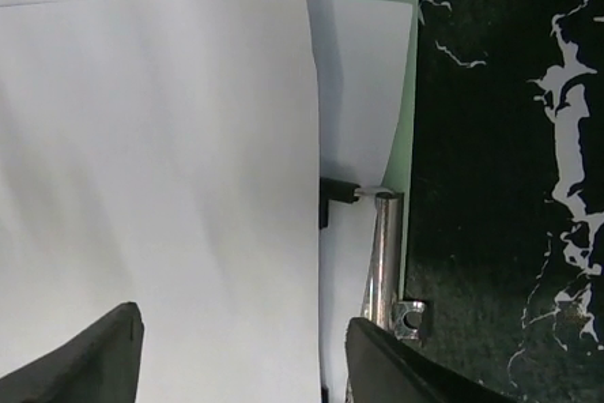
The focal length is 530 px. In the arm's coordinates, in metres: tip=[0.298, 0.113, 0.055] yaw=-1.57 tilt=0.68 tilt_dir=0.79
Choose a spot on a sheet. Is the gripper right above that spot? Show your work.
Sheet: pixel (53, 164)
Spot straight below the gripper: (301, 272)
Offset right in the image ≈ -0.112 m
Offset up in the image ≈ 0.025 m
Image right, in the arm's axes = (cos(yaw), sin(yaw)) = (cos(-1.57), sin(-1.57)) = (0.001, -1.000)
Image up, in the arm's axes = (-sin(yaw), cos(yaw)) = (1.000, 0.001)
Move = offset right × image right + offset up × image up = -0.112 × (0.001, -1.000) + 0.025 × (1.000, 0.001) = (0.025, 0.112) m
Goal = tip + move = (0.298, 0.113) + (0.025, 0.112) = (0.323, 0.225) m
Length of the move = √(0.025² + 0.112²) = 0.115 m
Lined up (within 0.02 m)? 0.115 ≥ 0.02, so no
